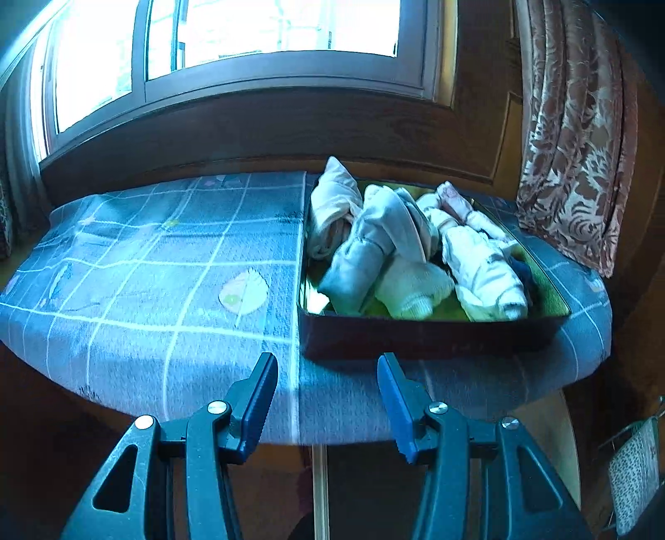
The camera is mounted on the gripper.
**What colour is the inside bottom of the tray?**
Yellowish green

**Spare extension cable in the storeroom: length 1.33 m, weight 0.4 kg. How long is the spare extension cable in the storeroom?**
The spare extension cable is 1.33 m long.

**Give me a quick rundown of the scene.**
Two dark gripper jaws point at a surface covered with a blue cloth patterned with pale lines. A dark-rimmed tray of rolled or folded pale fabric items sits on the right side of it. Behind are wood panelling, a bright window and curtains on both sides.

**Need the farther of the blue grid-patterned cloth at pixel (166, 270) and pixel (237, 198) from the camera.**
pixel (237, 198)

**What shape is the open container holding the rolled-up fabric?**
It's a shallow rectangular tray or box.

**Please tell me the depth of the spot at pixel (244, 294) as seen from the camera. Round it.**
0.24 m

